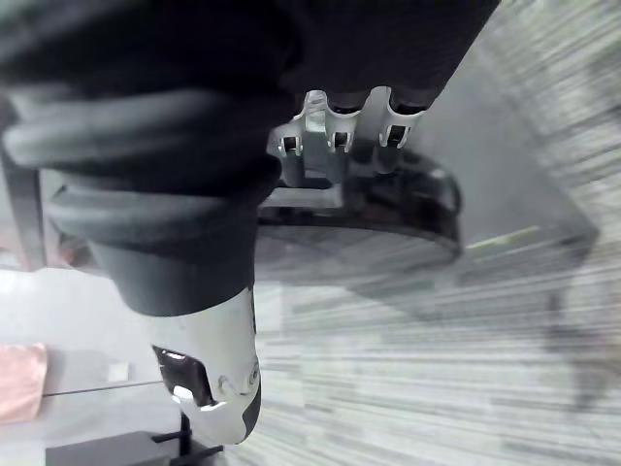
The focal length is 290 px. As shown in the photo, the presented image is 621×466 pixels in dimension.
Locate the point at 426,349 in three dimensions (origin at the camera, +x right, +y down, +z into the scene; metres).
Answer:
(0.267, 0.224, 0.630)

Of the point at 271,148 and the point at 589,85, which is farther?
the point at 589,85

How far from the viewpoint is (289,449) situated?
0.95 m

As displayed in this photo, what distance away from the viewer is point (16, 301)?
1242 mm

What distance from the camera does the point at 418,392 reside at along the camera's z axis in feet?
2.07

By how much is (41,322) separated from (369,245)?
1616 millimetres

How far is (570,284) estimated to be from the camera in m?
0.46

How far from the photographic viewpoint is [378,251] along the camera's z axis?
26.1 centimetres

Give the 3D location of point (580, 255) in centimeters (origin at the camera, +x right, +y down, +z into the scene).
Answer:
(43.2, 1.6, 45.0)

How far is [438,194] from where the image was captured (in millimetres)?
225

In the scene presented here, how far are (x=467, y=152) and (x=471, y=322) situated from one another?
42.7cm

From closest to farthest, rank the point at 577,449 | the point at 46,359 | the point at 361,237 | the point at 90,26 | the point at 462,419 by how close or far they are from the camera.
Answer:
the point at 90,26
the point at 361,237
the point at 577,449
the point at 462,419
the point at 46,359

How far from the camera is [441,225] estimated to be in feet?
0.73

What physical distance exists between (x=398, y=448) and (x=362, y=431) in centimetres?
10.6

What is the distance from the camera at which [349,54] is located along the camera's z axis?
0.203 ft

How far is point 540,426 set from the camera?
464mm

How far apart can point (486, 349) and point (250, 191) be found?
0.62 m

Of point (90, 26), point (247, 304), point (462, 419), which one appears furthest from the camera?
point (462, 419)

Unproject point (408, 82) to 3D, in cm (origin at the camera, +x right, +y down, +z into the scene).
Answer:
(2.8, -4.3, 7.6)

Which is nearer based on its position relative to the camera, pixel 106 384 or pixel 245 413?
pixel 245 413

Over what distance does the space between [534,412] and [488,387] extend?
0.07 meters

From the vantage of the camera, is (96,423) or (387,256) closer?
(387,256)

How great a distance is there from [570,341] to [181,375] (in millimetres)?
587
